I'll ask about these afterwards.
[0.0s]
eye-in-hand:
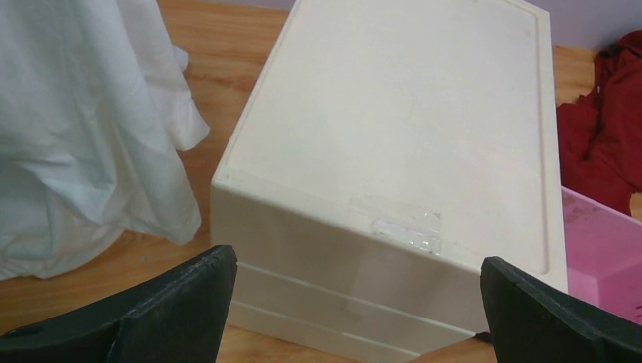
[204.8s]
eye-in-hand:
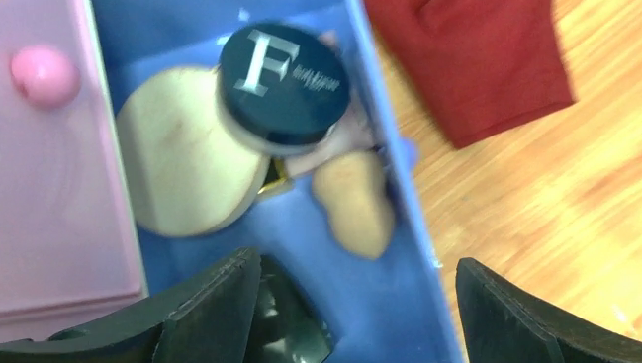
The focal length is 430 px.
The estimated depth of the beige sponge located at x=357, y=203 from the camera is 210 millimetres.
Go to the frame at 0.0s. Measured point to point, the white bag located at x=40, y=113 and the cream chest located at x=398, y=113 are 168 millimetres apart.
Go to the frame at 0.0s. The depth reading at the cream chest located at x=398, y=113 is 224 millimetres.
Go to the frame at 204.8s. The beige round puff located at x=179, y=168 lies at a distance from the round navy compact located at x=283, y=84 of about 70 millimetres.
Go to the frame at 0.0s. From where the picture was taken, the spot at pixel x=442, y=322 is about 250 millimetres away.
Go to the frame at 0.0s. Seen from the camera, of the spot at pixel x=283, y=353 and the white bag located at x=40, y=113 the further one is the spot at pixel x=283, y=353.
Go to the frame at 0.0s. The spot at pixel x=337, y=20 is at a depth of 249 millimetres.
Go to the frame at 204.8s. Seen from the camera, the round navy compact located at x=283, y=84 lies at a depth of 204 millimetres.
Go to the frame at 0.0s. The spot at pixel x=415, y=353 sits 320 millimetres from the camera.
